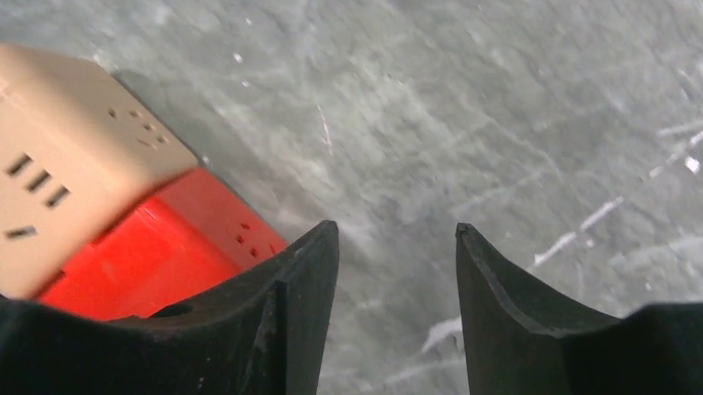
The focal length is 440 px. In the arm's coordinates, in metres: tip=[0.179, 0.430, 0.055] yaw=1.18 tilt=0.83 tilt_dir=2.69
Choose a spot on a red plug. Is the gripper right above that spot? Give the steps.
Red plug: pixel (193, 238)
Going straight down, the gripper lands at: (392, 214)
Offset right in the image ≈ -0.056 m
Offset up in the image ≈ 0.003 m
Image right, in the arm's axes = (cos(yaw), sin(yaw)) = (cos(1.18), sin(1.18)) = (0.381, 0.925)
Image up, in the arm's axes = (-sin(yaw), cos(yaw)) = (-0.925, 0.381)
Move = offset right × image right + offset up × image up = -0.056 × (0.381, 0.925) + 0.003 × (-0.925, 0.381) = (-0.024, -0.051) m
Target = tip + move = (0.179, 0.430) + (-0.024, -0.051) = (0.155, 0.379) m
Distance to move = √((-0.024)² + (-0.051)²) = 0.056 m
Lined up (within 0.02 m)? 0.056 ≥ 0.02, so no
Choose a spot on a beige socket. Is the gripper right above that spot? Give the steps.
Beige socket: pixel (77, 152)
Going straight down, the gripper lands at: (392, 214)
Offset right in the image ≈ -0.091 m
Offset up in the image ≈ 0.026 m
Image right, in the arm's axes = (cos(yaw), sin(yaw)) = (cos(1.18), sin(1.18)) = (0.381, 0.925)
Image up, in the arm's axes = (-sin(yaw), cos(yaw)) = (-0.925, 0.381)
Move = offset right × image right + offset up × image up = -0.091 × (0.381, 0.925) + 0.026 × (-0.925, 0.381) = (-0.059, -0.074) m
Target = tip + move = (0.179, 0.430) + (-0.059, -0.074) = (0.120, 0.356) m
Distance to move = √((-0.059)² + (-0.074)²) = 0.095 m
Lined up (within 0.02 m)? 0.095 ≥ 0.02, so no
